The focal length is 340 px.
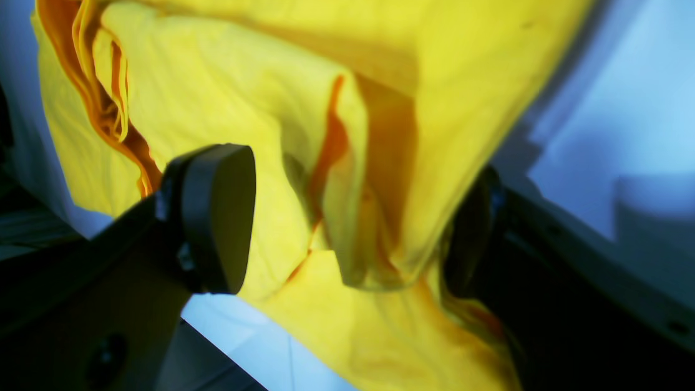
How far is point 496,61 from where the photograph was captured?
0.081 m

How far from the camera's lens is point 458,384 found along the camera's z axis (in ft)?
0.335

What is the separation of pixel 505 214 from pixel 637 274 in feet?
0.152

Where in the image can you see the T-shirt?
[221, 83]

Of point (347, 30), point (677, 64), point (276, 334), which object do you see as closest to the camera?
point (677, 64)

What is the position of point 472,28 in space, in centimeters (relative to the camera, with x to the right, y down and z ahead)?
(2.9, -3.9, 8.2)

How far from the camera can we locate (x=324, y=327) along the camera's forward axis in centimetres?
13.7

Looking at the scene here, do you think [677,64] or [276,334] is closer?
[677,64]

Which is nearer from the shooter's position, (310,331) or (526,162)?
(526,162)

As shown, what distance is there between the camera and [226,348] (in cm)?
25.6

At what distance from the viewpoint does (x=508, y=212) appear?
2.86 inches

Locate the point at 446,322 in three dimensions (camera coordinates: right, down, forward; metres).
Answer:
(0.029, 0.037, 0.101)

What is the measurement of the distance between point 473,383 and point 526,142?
0.230ft

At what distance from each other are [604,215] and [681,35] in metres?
0.042

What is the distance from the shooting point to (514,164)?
0.086 metres

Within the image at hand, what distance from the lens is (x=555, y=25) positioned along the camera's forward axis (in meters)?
0.080

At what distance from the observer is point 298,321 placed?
0.146 m
